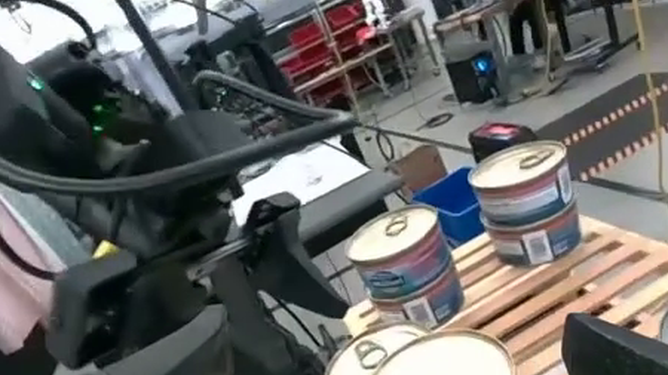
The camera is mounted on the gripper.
Determine whether the blue-and-pink labelled can near (x=398, y=248) is wider than 4 cm.
[A] No [B] Yes
B
Could you estimate how far the blue-and-pink labelled can near (x=398, y=248) is from the camera?
[A] 79.2 cm [B] 18.9 cm [C] 38.7 cm
C
